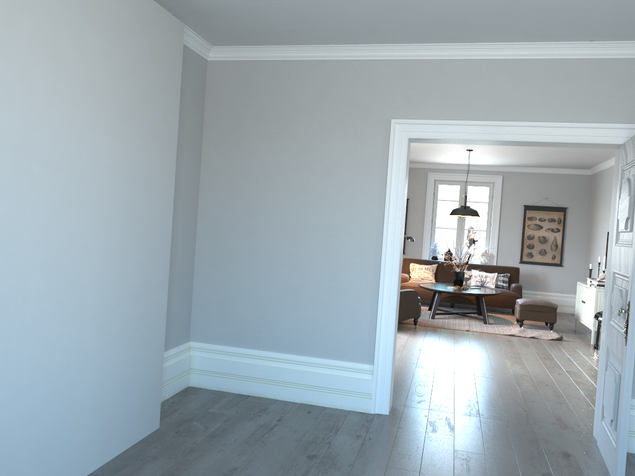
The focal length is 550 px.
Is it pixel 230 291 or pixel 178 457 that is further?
pixel 230 291

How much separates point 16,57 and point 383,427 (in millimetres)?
3118

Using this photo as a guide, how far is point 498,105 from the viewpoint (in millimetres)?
3923

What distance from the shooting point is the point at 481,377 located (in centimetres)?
537

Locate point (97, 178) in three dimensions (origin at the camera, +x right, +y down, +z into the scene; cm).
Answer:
(-111, -28, 278)

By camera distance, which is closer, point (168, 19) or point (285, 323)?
point (168, 19)

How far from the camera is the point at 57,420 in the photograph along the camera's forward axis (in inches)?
103

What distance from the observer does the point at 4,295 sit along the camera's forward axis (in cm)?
225

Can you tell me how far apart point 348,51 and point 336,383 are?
2515 millimetres

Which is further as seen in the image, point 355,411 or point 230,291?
point 230,291

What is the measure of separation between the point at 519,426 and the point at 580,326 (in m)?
5.60

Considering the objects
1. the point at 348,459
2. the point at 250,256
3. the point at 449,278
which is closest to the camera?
the point at 348,459

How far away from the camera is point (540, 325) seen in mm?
8673

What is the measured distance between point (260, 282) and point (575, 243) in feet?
26.7

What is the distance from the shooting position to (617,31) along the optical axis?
3498mm

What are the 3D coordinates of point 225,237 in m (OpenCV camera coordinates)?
(-0.74, 0.02, 4.43)

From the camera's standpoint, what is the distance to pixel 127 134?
2998 millimetres

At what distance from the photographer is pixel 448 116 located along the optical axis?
4.01m

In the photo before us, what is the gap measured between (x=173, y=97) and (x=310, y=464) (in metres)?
2.37

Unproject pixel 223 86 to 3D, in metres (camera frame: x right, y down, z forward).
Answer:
(-0.76, -1.19, 4.43)

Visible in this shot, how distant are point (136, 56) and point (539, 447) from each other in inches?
138

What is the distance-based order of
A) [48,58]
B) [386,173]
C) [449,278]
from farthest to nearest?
[449,278] → [386,173] → [48,58]

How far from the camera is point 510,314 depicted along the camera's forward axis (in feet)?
31.8
